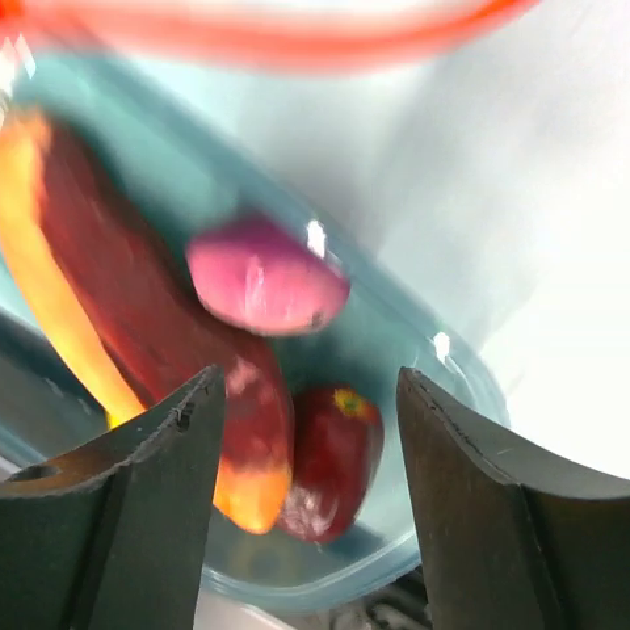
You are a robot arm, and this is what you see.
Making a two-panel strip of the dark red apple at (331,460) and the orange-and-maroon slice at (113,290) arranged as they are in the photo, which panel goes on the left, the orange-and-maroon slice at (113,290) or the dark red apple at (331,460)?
The orange-and-maroon slice
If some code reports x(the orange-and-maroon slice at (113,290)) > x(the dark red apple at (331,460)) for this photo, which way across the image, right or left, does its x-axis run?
Left
